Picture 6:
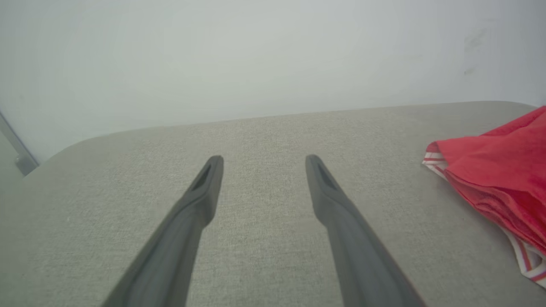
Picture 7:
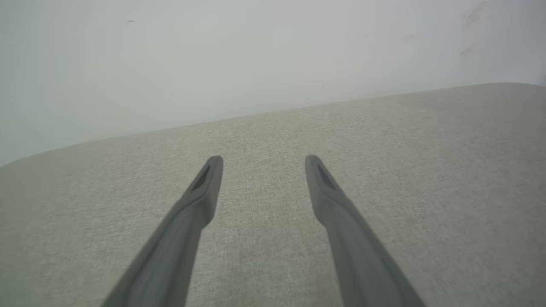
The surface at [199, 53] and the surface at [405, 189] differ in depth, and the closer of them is the surface at [405, 189].
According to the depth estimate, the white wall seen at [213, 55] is 47 centimeters from the camera.
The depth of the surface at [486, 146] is 23 centimeters.
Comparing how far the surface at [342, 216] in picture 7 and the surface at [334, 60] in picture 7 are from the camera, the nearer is the surface at [342, 216] in picture 7.
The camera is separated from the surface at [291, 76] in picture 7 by 53 centimeters.
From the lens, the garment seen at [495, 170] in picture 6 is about 20 centimeters away.
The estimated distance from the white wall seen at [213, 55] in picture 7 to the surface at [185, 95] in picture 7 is 12 centimeters.
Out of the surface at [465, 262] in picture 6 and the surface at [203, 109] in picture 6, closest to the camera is the surface at [465, 262] in picture 6.
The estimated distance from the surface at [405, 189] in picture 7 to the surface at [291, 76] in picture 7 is 42 centimeters.
